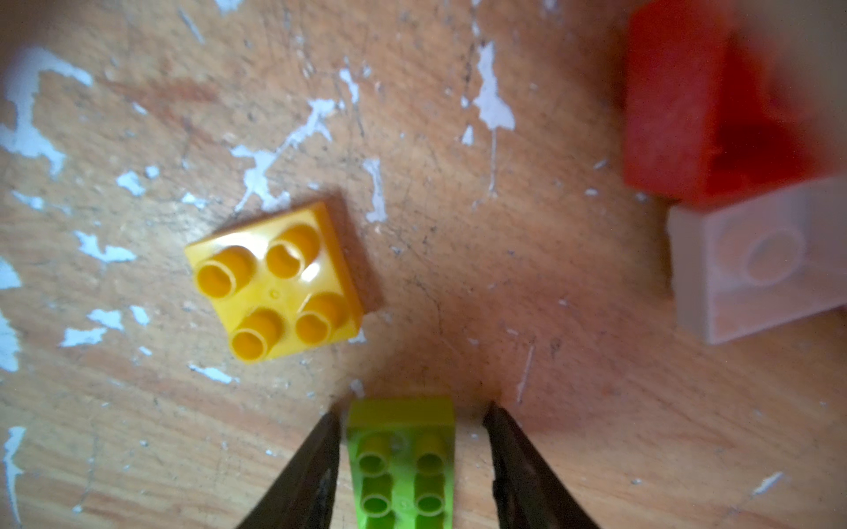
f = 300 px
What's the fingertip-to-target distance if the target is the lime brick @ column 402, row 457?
1.0 cm
